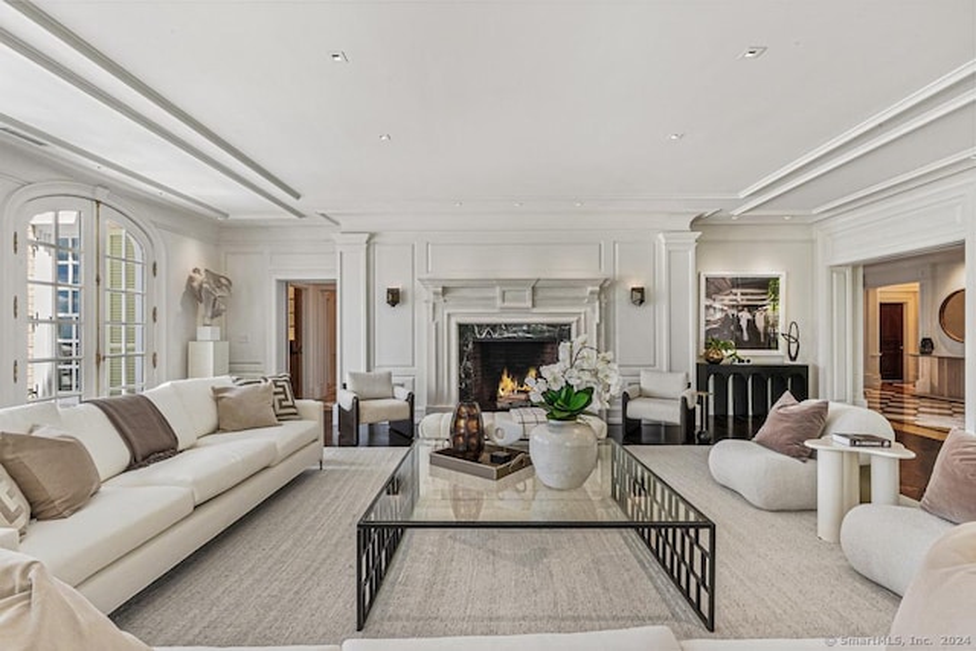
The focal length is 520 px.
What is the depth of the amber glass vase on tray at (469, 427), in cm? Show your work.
Endpoints: (468, 402), (468, 458)
Physical span ~ 33.4 cm
Span in the image = 458 - 402 = 56 px
Distance from the camera = focal length * physical span / span in the image = 520 * 33.4 / 56 = 310.1 cm
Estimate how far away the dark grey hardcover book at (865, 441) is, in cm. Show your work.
Endpoints: (832, 439), (891, 441)
Physical span ~ 30.8 cm
Span in the image = sqrt((891 - 832)**2 + (441 - 439)**2) = 59 px
Distance from the camera = focal length * physical span / span in the image = 520 * 30.8 / 59 = 271.5 cm
